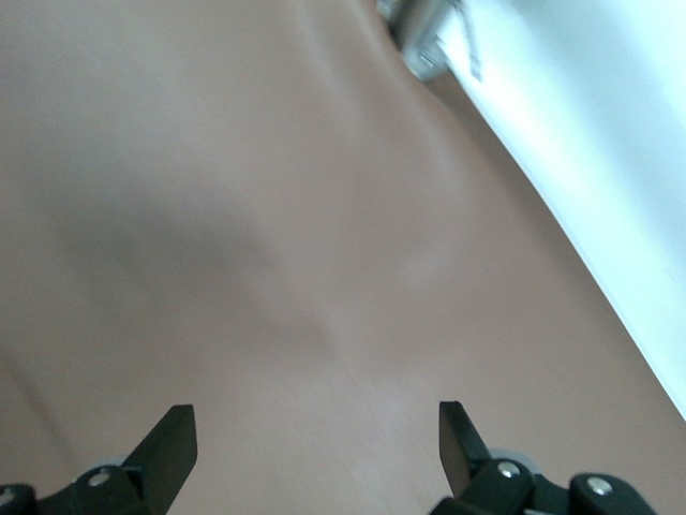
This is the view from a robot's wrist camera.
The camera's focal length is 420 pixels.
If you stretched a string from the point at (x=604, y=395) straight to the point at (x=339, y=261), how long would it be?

Approximately 258 millimetres.

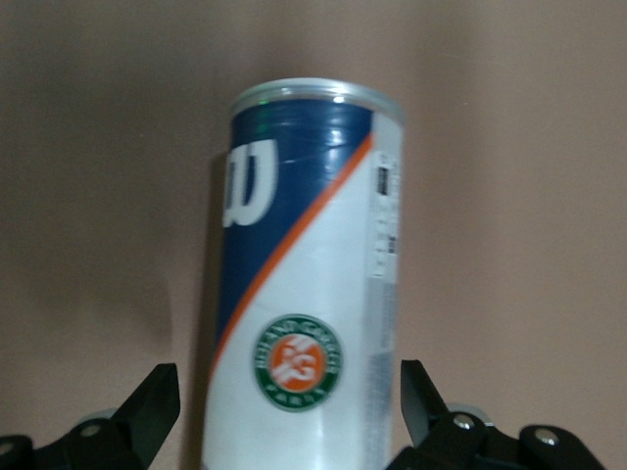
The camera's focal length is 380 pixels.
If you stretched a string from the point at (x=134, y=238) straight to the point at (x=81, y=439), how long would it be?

Approximately 109 millimetres.

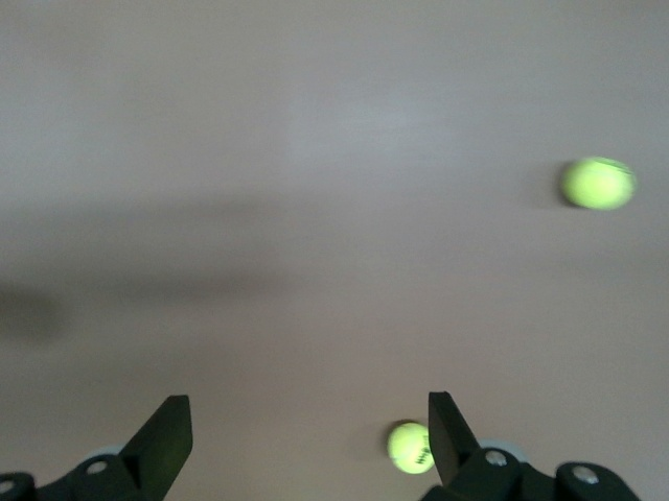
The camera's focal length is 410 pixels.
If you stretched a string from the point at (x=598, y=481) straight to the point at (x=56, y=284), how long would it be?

Approximately 642 millimetres.

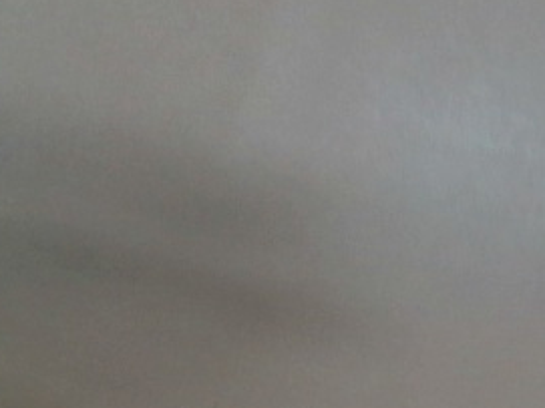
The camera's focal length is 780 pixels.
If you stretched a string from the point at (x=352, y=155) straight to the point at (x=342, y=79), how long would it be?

Approximately 51 millimetres.

